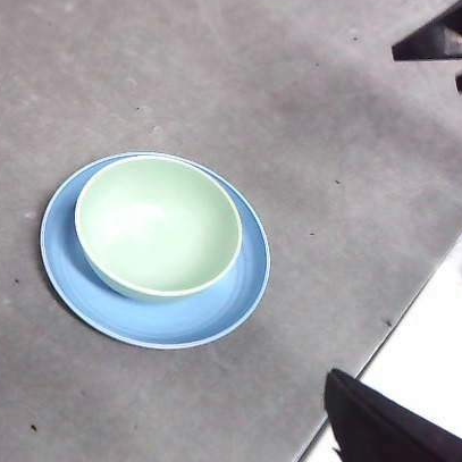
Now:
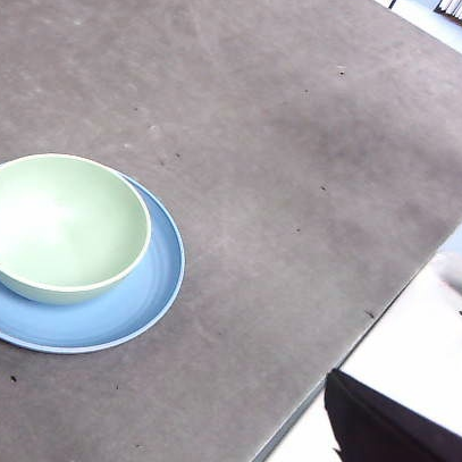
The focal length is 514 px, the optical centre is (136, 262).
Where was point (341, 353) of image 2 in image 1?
[358, 368]
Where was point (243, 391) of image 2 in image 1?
[261, 419]
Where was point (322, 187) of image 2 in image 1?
[336, 181]
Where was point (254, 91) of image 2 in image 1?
[262, 71]
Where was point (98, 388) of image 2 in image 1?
[118, 431]
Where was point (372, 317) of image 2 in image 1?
[390, 325]
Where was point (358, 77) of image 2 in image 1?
[372, 41]
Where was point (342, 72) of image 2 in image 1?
[355, 37]
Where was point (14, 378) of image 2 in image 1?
[35, 428]
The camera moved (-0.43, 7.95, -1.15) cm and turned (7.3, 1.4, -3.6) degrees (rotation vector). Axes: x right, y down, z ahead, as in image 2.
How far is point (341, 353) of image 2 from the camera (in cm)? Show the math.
Match in image 1: (358, 368)
Lens distortion: small
Without the rotation = (358, 368) rotated by (-7.3, -1.4, 3.6) degrees = (342, 451)
Shift in y = 451 − 353 = 98 px
Pixels from centre = 451 − 262 = 189 px
Depth = (focal length × move down − pixels from centre × move ahead) / shift = (514 × 7.95 − 189 × (-1.15)) / 98 = (4086.3 − (-217.35)) / 98 = 4303.65 / 98 = 43.9 cm
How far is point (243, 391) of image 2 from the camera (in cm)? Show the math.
Match in image 1: (261, 419)
Lens distortion: small
Without the rotation = (261, 419) rotated by (-7.3, -1.4, 3.6) degrees = (241, 500)
Shift in y = 500 − 391 = 109 px
Pixels from centre = 500 − 262 = 238 px
Depth = (focal length × move down − pixels from centre × move ahead) / shift = (514 × 7.95 − 238 × (-1.15)) / 109 = (4086.3 − (-273.7)) / 109 = 4360 / 109 = 40.0 cm
